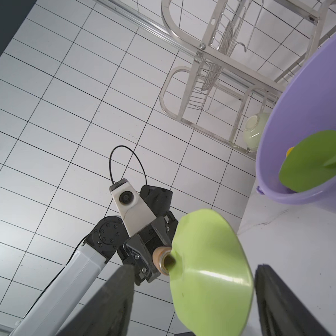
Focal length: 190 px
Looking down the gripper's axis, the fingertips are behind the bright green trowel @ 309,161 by 13.3 cm.
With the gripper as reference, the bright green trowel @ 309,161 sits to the right.
